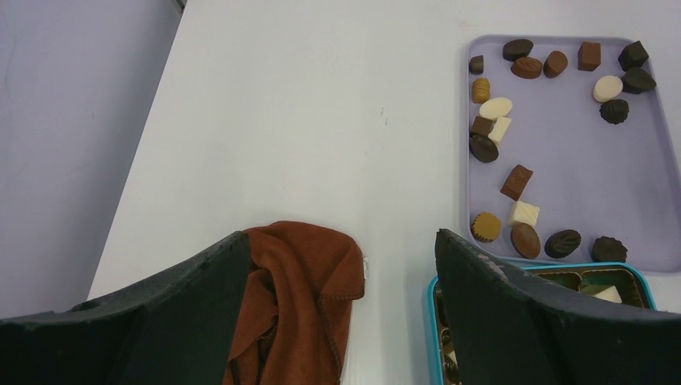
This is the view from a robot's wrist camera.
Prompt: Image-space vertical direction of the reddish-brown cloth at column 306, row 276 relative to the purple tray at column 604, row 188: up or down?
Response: down

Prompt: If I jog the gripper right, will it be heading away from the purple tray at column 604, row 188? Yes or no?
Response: no

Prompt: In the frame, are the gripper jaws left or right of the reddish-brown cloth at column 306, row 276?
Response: right

